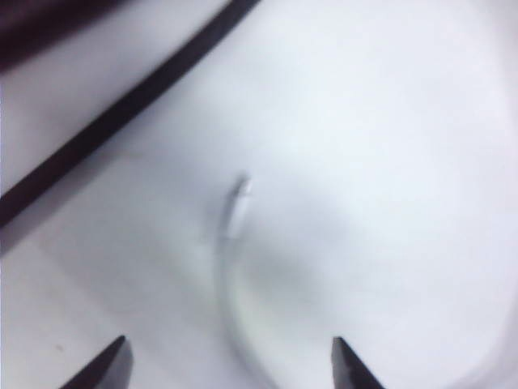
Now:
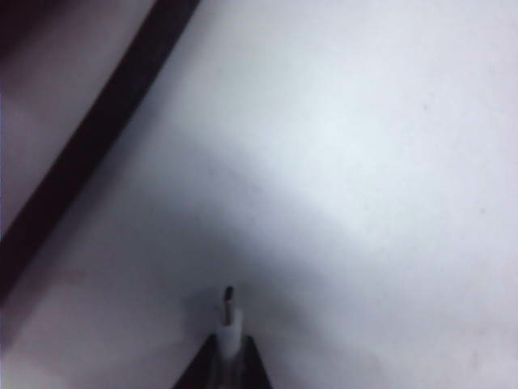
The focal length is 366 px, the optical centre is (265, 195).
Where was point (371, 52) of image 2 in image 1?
[337, 67]
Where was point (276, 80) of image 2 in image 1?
[284, 68]
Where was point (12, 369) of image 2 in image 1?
[71, 211]
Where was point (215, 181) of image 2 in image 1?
[238, 116]
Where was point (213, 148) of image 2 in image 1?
[241, 97]
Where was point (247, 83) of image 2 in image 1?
[267, 66]
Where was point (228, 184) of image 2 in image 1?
[245, 120]
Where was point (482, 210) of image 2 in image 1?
[386, 167]
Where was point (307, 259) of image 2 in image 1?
[284, 175]
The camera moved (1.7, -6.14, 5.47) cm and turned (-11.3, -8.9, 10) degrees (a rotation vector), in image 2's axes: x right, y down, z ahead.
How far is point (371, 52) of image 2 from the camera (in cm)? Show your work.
Same point in image 1: (337, 67)
Lens distortion: small
Without the rotation = (337, 67) rotated by (11.3, 8.9, -10) degrees = (375, -47)
Parallax in y = -47 − 52 = -99 px
Pixels from centre = -47 − 195 = -242 px
Depth = (focal length × move down − pixels from centre × move ahead) ÷ parallax = (366 × (-6.14) − (-242) × 5.47) ÷ (-99) = (-2247.24 − (-1323.74)) ÷ (-99) = -923.5 ÷ (-99) = 9.3 cm
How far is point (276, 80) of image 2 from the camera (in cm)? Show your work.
Same point in image 1: (284, 68)
Lens distortion: small
Without the rotation = (284, 68) rotated by (11.3, 8.9, -10) degrees = (315, -30)
Parallax in y = -30 − 80 = -110 px
Pixels from centre = -30 − 195 = -225 px
Depth = (focal length × move down − pixels from centre × move ahead) ÷ parallax = (366 × (-6.14) − (-225) × 5.47) ÷ (-110) = (-2247.24 − (-1230.75)) ÷ (-110) = -1016.49 ÷ (-110) = 9.2 cm
